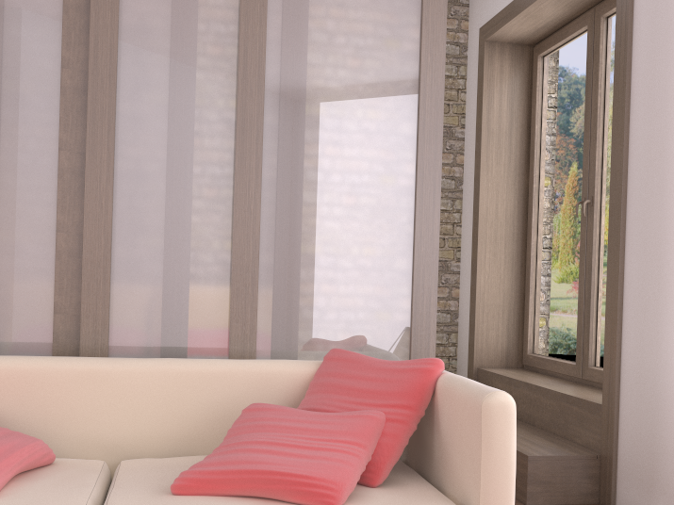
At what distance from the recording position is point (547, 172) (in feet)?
18.4

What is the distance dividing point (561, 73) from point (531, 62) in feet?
1.64

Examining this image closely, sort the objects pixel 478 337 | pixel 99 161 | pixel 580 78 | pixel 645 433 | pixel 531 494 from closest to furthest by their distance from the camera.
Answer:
1. pixel 99 161
2. pixel 645 433
3. pixel 531 494
4. pixel 580 78
5. pixel 478 337

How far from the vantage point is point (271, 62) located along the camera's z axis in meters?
3.17

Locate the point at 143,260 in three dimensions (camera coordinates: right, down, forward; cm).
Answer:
(-71, 3, 311)

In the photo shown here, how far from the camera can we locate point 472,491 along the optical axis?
2.26 m

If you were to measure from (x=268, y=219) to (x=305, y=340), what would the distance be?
0.48 metres

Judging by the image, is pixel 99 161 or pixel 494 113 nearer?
pixel 99 161

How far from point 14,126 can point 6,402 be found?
102cm

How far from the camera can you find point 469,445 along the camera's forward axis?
2296mm

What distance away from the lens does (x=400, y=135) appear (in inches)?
128

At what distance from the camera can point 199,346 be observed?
10.3ft

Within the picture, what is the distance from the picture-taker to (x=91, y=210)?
3.07 meters

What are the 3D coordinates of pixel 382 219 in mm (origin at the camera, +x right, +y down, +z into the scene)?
(175, -128, 3235)

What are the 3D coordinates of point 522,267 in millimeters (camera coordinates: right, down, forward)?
(1311, 104, 5878)

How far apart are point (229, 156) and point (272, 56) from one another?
410mm

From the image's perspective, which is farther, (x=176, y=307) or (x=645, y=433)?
(x=645, y=433)

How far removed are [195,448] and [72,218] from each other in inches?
38.4

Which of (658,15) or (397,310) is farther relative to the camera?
(658,15)

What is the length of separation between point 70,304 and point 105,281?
0.16 m

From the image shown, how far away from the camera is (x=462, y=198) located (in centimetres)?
627

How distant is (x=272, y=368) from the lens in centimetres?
289

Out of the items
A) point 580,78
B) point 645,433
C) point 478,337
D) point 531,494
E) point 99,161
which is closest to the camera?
point 99,161
